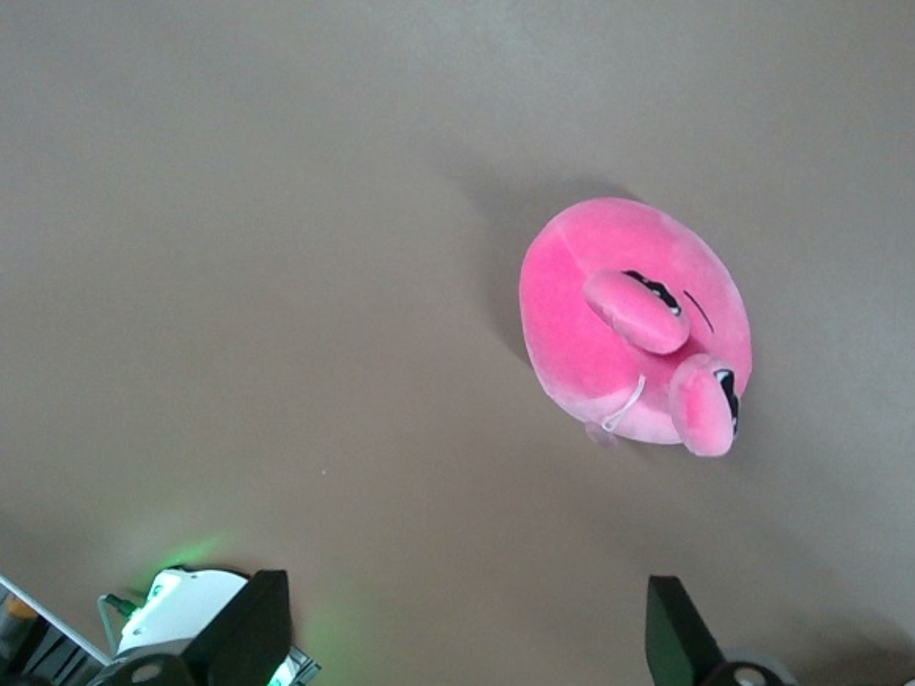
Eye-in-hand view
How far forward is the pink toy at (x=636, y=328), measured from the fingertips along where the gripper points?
about 16.1 centimetres
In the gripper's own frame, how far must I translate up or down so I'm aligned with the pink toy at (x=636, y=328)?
7.7 centimetres up
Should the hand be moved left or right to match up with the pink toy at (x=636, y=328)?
right
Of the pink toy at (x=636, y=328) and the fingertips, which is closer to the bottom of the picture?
the fingertips
